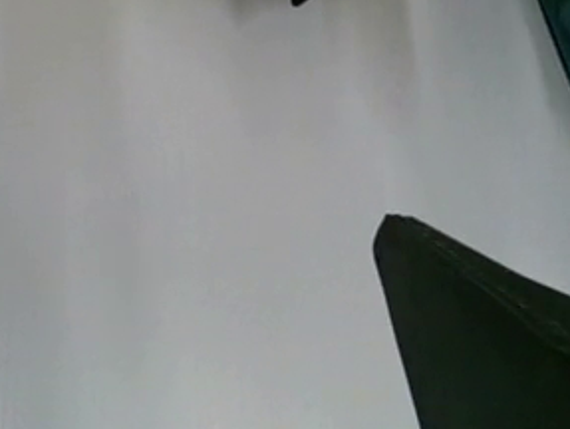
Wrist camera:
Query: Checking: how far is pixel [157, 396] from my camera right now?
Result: Close to 37.9cm.
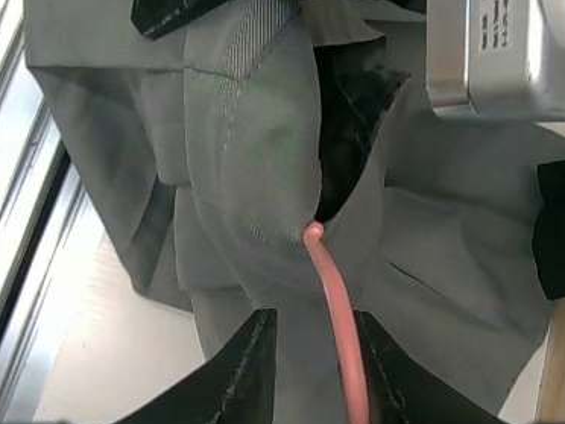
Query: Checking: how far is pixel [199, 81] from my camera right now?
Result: Close to 19.0cm.
